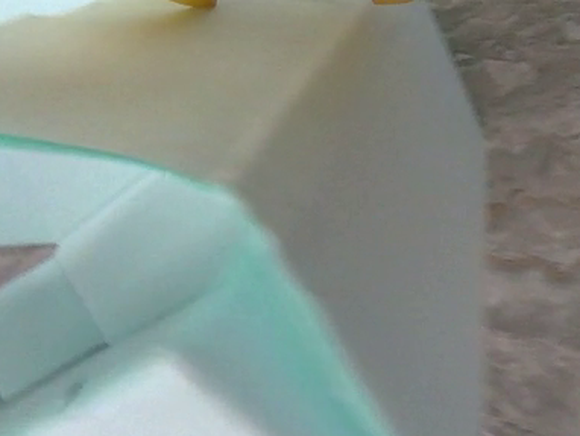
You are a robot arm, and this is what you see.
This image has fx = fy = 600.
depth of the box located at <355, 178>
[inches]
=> About 2.6 inches
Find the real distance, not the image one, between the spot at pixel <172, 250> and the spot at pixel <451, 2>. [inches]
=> About 4.4 inches
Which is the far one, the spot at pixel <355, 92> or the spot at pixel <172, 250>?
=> The spot at pixel <172, 250>
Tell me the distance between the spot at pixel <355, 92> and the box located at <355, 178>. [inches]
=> About 0.6 inches
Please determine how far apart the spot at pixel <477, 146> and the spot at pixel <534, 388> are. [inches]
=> About 2.6 inches
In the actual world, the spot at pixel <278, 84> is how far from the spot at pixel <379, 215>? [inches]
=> About 0.7 inches
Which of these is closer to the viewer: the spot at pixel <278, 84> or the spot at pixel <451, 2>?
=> The spot at pixel <278, 84>
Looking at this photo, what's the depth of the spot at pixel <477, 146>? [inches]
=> About 5.0 inches
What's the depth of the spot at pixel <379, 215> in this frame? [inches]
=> About 2.6 inches
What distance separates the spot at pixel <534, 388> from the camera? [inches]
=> About 5.9 inches
